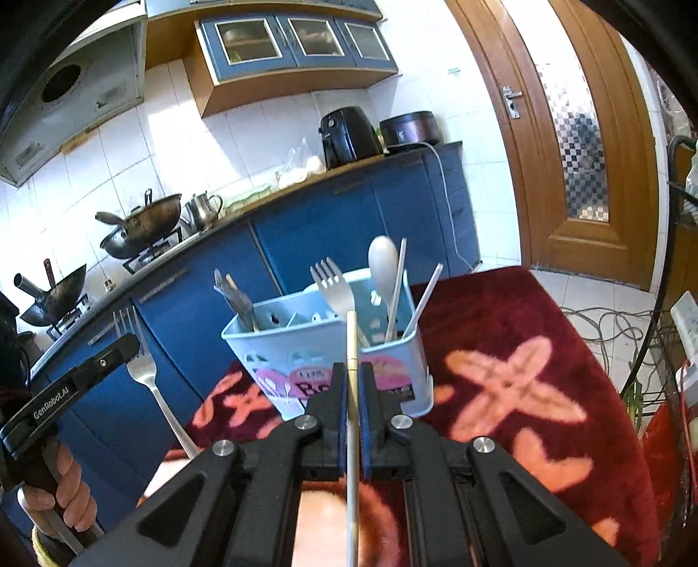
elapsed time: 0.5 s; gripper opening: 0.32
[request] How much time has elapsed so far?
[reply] 0.5 s
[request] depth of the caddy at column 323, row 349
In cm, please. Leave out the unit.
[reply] 22.4
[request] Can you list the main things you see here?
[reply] Utensil holder, forks, spoon, chopsticks, woks, kettle, cabinets, range hood, door, patterned red cloth, grippers
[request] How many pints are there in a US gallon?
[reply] 8 pints
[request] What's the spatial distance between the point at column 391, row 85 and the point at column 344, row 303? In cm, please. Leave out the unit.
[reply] 171.1
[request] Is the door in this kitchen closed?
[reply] Yes, it's closed.
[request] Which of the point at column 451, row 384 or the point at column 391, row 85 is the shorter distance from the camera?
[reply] point at column 451, row 384
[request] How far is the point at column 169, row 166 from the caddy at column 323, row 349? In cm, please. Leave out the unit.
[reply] 115.8
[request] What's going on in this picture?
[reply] In a kitchen with blue cabinets, a gripper is holding a chopstick in front of a light blue utensil holder on a dark red patterned cloth, while another gripper at the left holds a fork.
